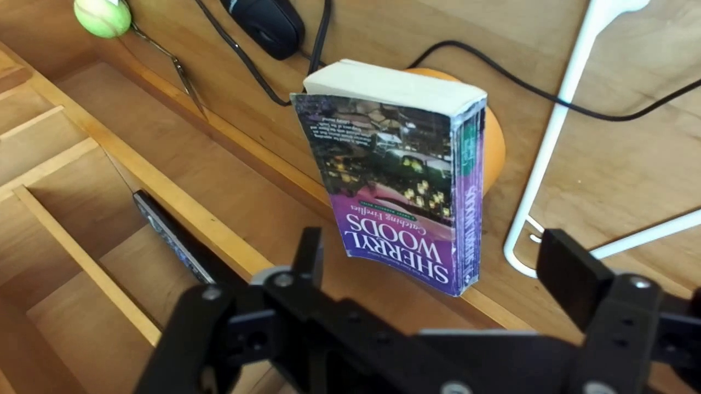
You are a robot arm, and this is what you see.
Question: What's the length of the vector from the book seen at column 394, row 180 to the tape seen at column 494, row 148? No need to be exact.
Answer: About 8 centimetres.

Question: gripper aperture needed for the book seen at column 394, row 180? No need to be exact.
Answer: About 11 centimetres.

Question: Let me know the depth of the tape seen at column 494, row 148. No need to be exact.
Answer: About 28 centimetres.

